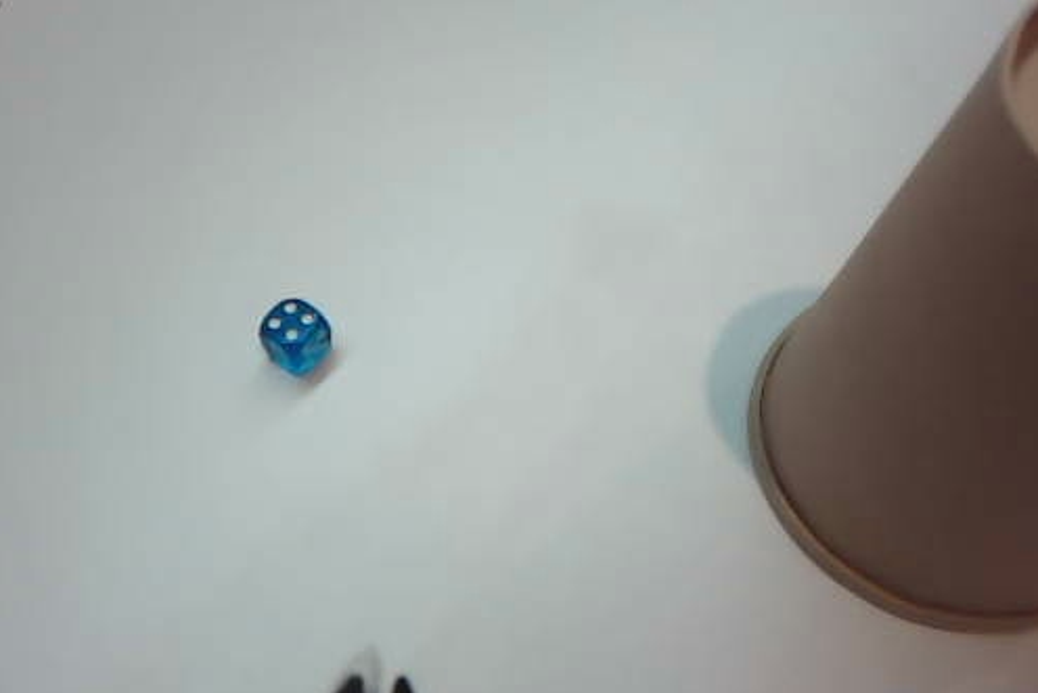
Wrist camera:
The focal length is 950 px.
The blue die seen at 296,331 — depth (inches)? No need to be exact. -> 8 inches
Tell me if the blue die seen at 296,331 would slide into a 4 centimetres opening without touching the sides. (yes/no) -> Yes
